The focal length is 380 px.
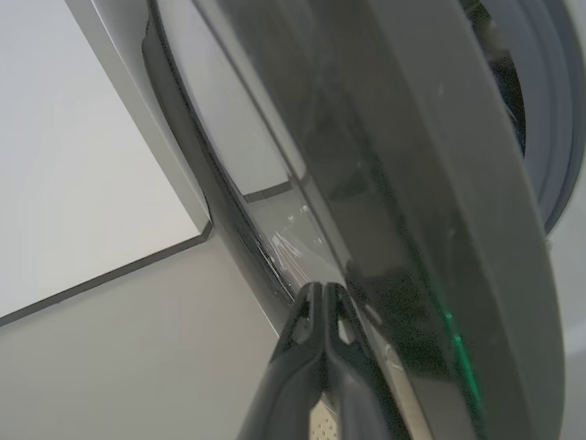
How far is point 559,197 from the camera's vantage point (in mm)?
220

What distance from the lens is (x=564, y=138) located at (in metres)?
0.202

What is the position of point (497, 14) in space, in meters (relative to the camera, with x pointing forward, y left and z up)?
(0.193, -0.107, 0.107)

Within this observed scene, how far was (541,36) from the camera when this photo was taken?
0.186 meters

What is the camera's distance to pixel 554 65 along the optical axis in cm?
18.8

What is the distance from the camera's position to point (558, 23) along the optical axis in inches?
7.02

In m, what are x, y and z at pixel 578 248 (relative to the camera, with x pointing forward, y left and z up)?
(0.225, -0.178, -0.018)

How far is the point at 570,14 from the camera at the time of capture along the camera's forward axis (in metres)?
0.173

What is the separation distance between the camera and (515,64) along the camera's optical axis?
19.8cm

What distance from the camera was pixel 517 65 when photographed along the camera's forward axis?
198 mm

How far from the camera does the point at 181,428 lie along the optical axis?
727 mm

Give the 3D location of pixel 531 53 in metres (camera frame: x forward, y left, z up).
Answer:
(0.192, -0.125, 0.087)
